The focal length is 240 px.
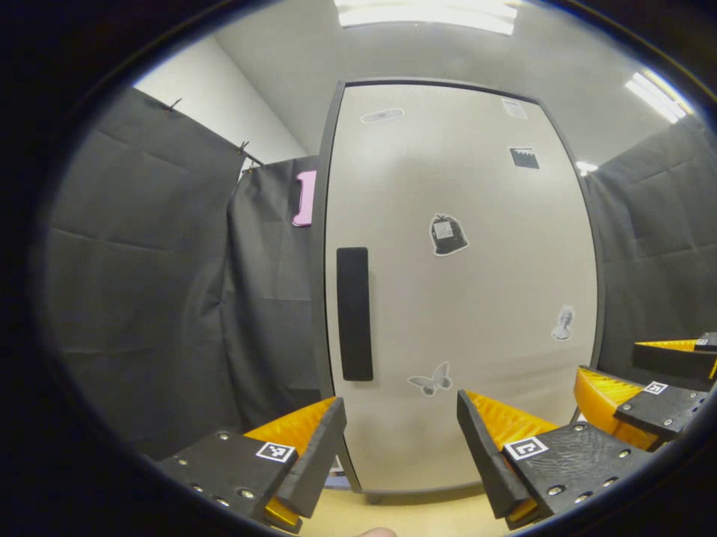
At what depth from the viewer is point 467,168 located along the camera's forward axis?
23.7 cm

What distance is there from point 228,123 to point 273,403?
5.354ft

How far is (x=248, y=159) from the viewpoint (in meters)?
1.155

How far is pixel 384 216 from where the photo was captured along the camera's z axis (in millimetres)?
245

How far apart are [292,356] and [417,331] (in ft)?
2.383

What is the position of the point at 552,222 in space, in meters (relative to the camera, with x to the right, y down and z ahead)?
(0.233, -0.067, 0.216)

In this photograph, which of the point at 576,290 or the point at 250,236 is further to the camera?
the point at 250,236

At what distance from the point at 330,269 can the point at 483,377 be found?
0.218 metres

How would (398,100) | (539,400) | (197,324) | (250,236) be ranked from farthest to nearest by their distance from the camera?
1. (250,236)
2. (197,324)
3. (398,100)
4. (539,400)

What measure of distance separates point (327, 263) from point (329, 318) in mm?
64

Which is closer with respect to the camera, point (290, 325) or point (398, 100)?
point (398, 100)

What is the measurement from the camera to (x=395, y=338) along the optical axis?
229mm

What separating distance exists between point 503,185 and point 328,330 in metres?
0.272

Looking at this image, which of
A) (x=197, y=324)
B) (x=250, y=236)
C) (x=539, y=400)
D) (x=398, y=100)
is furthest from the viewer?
(x=250, y=236)

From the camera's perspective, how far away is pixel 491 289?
222 millimetres

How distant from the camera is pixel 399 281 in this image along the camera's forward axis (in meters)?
0.235

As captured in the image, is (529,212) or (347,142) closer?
(529,212)

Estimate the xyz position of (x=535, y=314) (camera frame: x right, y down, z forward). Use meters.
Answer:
(0.199, 0.060, 0.212)

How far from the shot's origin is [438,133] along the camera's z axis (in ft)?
0.812

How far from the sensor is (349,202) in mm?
252

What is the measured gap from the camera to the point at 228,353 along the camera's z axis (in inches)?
31.55

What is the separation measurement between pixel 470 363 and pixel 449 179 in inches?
9.27

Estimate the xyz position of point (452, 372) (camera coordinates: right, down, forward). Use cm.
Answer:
(9.7, 12.8, 21.9)
